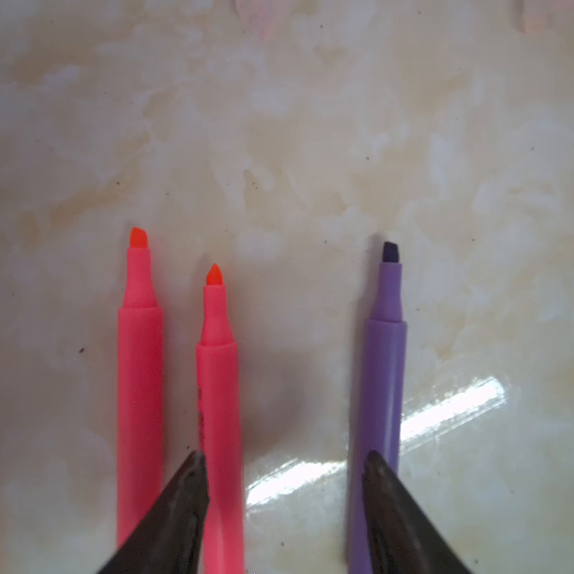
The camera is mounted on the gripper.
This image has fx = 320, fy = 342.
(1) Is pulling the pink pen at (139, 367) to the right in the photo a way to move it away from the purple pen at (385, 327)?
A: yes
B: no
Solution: B: no
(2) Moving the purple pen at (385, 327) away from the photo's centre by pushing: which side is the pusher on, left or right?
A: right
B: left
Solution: B: left
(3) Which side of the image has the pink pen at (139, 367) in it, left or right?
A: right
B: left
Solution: B: left
